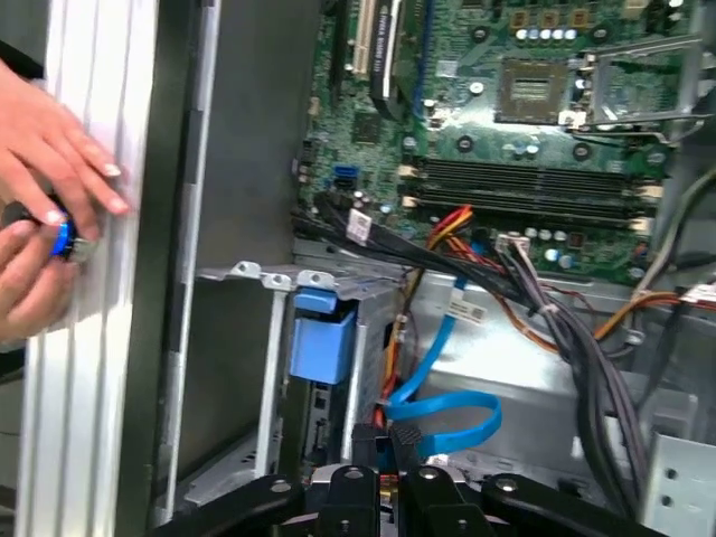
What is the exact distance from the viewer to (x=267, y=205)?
0.30 metres

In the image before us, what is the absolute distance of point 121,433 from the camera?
0.20 meters

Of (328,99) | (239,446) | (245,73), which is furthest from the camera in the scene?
(328,99)

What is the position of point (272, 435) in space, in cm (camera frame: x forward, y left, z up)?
(20.9, 3.9, -7.7)

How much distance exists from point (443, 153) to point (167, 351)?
220 mm

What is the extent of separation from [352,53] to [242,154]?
0.13m

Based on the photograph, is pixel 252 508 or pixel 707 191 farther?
pixel 707 191

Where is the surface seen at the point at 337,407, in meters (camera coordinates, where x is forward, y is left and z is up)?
(0.200, 0.008, -0.061)

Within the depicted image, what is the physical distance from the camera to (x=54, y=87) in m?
0.43

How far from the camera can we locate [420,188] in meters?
0.30

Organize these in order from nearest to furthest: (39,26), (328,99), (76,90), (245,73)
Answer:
(245,73)
(328,99)
(76,90)
(39,26)

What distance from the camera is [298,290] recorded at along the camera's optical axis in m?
0.20

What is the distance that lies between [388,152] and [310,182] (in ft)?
0.21

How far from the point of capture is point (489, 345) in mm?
324

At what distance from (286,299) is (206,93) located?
97 mm

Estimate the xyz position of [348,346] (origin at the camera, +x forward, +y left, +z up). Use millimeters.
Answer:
(199, 3, -33)

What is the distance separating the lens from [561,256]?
28.9 centimetres

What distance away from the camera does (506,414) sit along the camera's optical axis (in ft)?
1.06

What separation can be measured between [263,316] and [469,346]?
15.3 cm

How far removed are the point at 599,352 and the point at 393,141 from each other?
19.2 centimetres

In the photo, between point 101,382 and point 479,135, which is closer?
point 479,135

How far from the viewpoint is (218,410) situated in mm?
268

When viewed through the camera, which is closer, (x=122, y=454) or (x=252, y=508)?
(x=252, y=508)
